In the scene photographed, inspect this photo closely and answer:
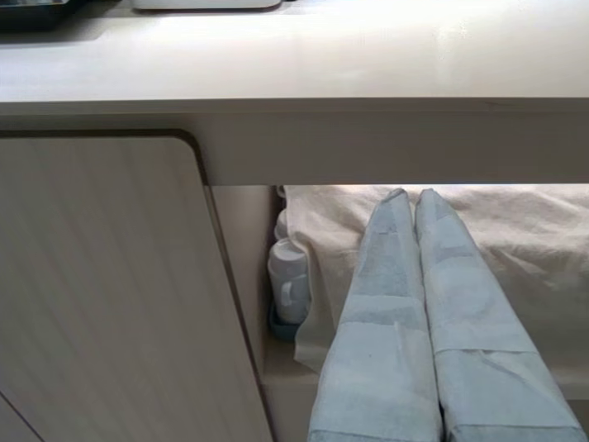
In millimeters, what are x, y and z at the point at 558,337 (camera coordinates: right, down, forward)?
(410, 182, 787)

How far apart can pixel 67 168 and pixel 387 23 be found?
38.4 cm

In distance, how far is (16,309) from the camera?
0.751 metres

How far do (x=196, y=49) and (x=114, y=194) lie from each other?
0.582 ft

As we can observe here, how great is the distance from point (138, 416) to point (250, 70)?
0.631m

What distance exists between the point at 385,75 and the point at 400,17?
15.8cm

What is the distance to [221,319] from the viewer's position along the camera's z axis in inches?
28.33

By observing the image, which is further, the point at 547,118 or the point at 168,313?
the point at 168,313

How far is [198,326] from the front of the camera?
73.5 centimetres

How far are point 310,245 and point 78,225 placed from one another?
31.9 centimetres

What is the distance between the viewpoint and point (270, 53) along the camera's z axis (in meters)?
0.583

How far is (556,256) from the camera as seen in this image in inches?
29.83

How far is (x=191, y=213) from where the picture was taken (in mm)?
600

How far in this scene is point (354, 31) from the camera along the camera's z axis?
61.7 centimetres

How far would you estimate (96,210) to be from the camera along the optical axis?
2.012 feet

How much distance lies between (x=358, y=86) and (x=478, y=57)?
0.139 m

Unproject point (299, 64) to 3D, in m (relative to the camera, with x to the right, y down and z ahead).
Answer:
(0.007, -0.160, 0.561)

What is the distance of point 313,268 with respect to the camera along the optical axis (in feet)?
2.669

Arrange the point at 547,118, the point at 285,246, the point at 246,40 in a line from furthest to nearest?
1. the point at 285,246
2. the point at 246,40
3. the point at 547,118

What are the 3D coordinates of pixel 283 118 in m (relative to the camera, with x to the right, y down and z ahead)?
(-0.009, -0.097, 0.520)

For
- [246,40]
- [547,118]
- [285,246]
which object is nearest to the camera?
[547,118]

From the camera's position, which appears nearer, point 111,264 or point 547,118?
point 547,118

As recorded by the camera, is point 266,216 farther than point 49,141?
Yes
